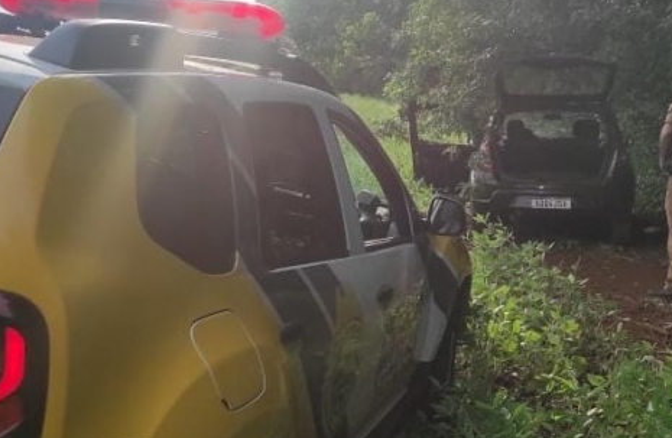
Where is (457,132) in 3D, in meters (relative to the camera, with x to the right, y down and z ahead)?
(1.84, -1.31, 15.03)

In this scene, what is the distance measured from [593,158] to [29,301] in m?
9.34

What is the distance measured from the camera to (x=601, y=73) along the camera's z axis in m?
11.9

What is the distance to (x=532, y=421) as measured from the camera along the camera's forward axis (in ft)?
13.4

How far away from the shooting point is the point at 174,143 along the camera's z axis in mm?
2374

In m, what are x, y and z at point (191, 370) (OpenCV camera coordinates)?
(-0.30, 0.32, 2.09)

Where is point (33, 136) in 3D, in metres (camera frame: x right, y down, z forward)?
(-0.59, -0.16, 1.93)

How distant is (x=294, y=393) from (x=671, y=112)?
5965mm

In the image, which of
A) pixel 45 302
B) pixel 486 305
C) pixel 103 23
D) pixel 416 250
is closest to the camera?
pixel 45 302

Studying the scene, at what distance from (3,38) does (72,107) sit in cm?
81

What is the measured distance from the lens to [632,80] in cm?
1205

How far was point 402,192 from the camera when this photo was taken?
4175mm

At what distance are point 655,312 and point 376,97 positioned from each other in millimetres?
25437

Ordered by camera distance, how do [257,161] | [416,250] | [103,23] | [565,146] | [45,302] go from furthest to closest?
1. [565,146]
2. [416,250]
3. [257,161]
4. [103,23]
5. [45,302]

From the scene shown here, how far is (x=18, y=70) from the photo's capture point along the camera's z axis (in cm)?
207

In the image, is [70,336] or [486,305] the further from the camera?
[486,305]

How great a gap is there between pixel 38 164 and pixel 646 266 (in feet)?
27.1

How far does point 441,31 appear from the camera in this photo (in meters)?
14.0

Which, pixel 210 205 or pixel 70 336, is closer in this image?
pixel 70 336

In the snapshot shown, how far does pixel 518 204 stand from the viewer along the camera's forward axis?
32.3 ft

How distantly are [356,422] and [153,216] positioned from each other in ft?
4.69

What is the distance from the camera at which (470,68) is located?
13.8 metres

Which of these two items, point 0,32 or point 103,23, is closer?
point 103,23
